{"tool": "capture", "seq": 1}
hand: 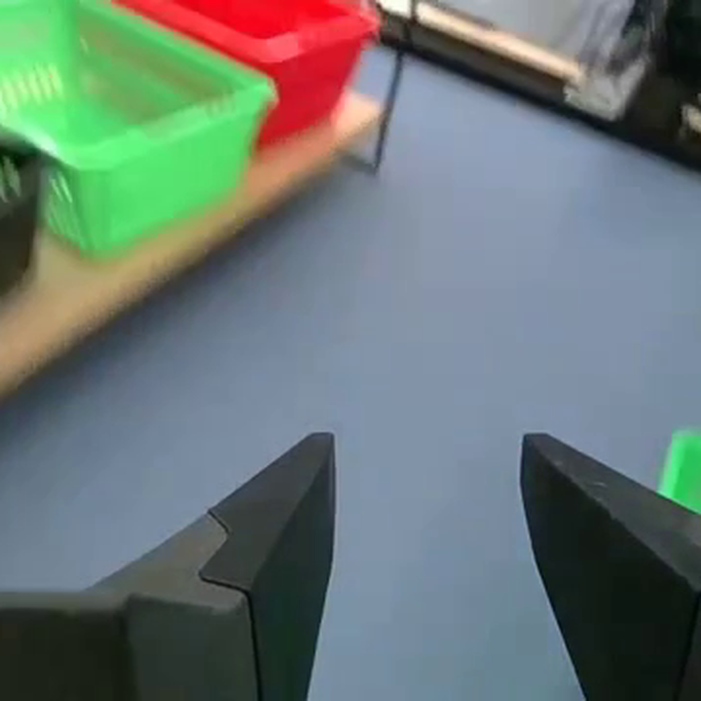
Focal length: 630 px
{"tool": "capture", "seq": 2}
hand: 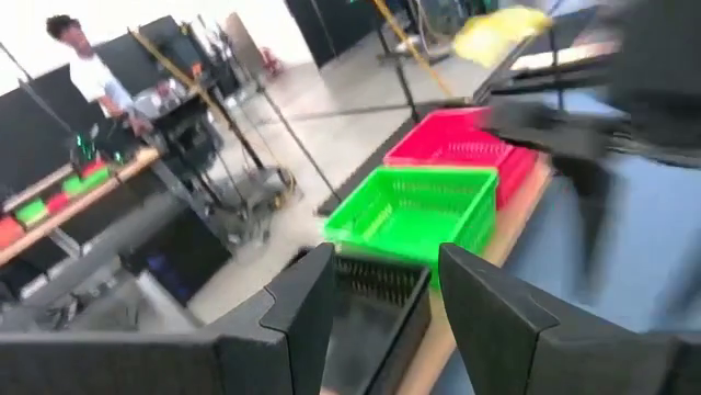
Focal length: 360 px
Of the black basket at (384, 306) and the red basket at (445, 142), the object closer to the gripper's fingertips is the black basket.
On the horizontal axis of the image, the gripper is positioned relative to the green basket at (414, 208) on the left.
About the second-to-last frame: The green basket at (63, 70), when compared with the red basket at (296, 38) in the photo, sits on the left.
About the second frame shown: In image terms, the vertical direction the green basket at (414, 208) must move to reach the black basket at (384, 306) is down.
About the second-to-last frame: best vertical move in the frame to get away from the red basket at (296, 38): down
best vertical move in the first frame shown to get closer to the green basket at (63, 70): up
